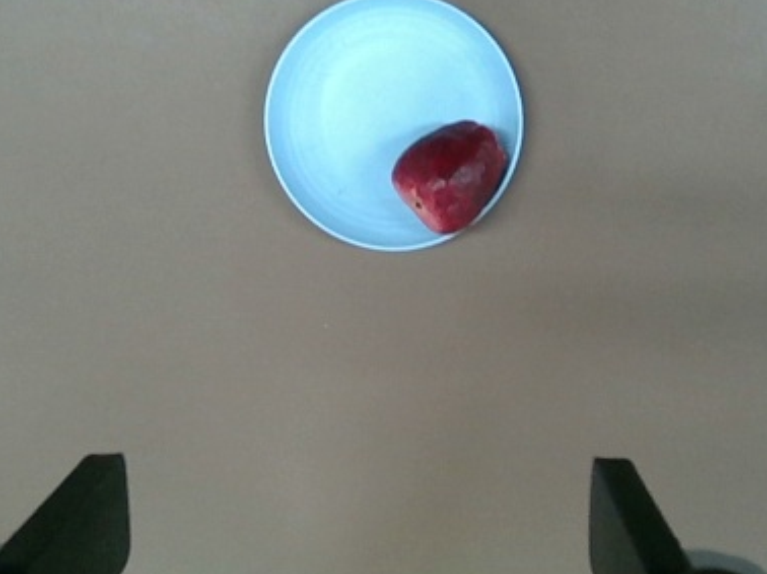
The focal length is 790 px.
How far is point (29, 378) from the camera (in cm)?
68.5
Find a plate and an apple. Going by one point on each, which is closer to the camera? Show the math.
Plate: at (354, 110), depth ≈ 62.5 cm
Apple: at (449, 173), depth ≈ 56.1 cm
Comparison: 56.1 < 62.5
Closer: apple
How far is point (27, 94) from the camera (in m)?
0.641
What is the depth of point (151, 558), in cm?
71.1
